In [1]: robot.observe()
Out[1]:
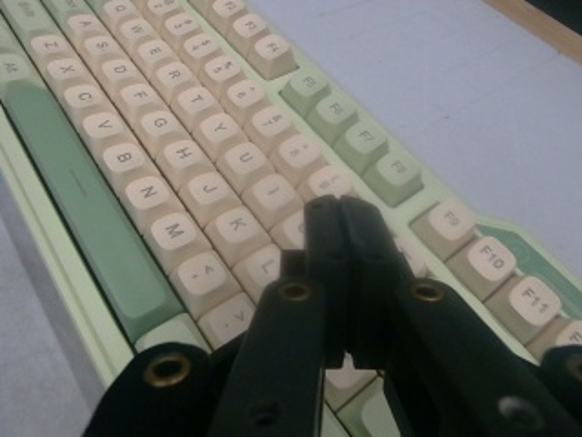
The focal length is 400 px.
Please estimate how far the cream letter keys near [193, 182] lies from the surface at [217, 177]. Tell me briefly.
About 0.9 cm, straight-line.
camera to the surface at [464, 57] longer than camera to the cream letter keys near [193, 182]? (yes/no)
Yes
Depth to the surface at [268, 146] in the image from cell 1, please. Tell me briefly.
That's 15.9 cm.
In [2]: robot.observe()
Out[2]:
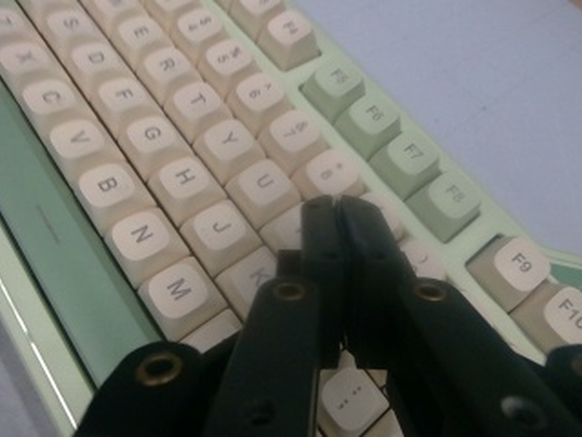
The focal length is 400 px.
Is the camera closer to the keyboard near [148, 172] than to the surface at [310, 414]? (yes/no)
No
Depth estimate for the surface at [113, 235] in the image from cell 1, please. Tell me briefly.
The surface at [113, 235] in the image from cell 1 sits about 13.2 cm away.
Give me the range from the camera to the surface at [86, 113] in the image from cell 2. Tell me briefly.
Close to 12.5 cm.
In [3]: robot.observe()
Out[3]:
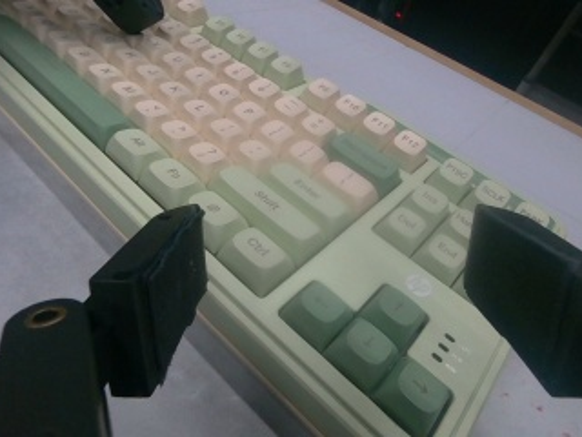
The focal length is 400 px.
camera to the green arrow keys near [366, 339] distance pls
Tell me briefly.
The green arrow keys near [366, 339] sits about 12.1 cm away.
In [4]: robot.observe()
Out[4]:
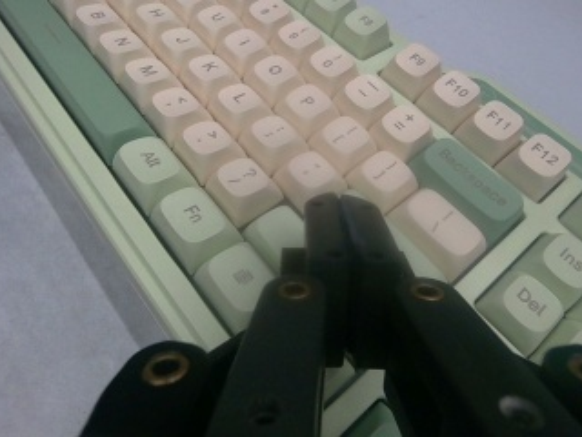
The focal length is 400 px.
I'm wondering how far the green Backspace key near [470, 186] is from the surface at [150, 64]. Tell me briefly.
Roughly 11.5 cm.
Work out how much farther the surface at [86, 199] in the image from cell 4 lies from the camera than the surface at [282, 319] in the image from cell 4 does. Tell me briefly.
My estimate is 5.5 cm.
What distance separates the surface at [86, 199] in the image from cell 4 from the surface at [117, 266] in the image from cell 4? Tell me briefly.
~2.4 cm
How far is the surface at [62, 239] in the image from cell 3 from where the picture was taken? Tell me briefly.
Around 15.6 cm.
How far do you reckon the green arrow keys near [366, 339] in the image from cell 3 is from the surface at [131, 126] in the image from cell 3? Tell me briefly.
Just about 13.1 cm.
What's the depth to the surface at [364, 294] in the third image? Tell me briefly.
14.1 cm, roughly.
